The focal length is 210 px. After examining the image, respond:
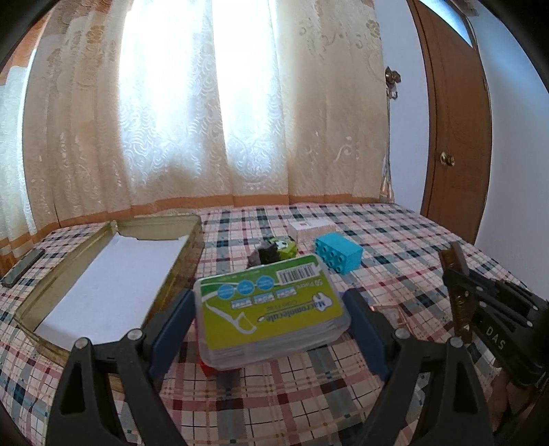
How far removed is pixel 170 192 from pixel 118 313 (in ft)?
1.295

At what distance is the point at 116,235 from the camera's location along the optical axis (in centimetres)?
34.1

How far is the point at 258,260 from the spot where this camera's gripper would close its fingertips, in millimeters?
85

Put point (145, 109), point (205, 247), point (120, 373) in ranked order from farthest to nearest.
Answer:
point (145, 109) → point (205, 247) → point (120, 373)

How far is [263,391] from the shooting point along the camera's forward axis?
0.431ft

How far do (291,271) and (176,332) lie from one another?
0.229 feet

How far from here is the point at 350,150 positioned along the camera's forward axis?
0.517 meters

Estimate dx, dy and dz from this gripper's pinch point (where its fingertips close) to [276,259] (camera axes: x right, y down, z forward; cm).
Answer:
(0.9, -0.9, 8.9)

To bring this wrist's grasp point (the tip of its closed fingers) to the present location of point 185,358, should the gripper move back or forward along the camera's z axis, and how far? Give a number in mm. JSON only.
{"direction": "forward", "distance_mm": 26}

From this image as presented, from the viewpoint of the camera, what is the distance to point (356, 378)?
136mm

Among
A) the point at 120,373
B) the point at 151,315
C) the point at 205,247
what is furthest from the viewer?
the point at 205,247

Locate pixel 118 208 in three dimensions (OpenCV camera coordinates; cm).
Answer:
(-41.5, -7.4, 46.9)

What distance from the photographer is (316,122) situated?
0.475 meters

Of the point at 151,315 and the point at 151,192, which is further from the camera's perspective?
the point at 151,192

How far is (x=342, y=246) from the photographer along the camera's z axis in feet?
0.942

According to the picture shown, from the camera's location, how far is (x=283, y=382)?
0.459 ft

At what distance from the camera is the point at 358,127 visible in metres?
0.489

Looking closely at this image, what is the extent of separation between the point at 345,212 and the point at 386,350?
501 mm

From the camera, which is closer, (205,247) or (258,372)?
(258,372)

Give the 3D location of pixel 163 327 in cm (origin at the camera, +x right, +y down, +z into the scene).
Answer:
(-4.4, 3.9, 7.4)

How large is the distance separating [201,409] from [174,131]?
0.549 metres

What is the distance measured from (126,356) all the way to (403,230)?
526 millimetres

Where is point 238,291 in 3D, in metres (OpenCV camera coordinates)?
(-0.016, 0.030, 0.110)

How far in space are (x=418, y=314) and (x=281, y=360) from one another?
0.566 feet

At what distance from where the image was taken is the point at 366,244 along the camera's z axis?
1.192ft

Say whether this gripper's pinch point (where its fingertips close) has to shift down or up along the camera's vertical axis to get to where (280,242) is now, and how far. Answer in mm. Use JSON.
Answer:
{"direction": "up", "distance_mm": 23}

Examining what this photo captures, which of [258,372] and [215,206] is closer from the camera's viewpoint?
[258,372]
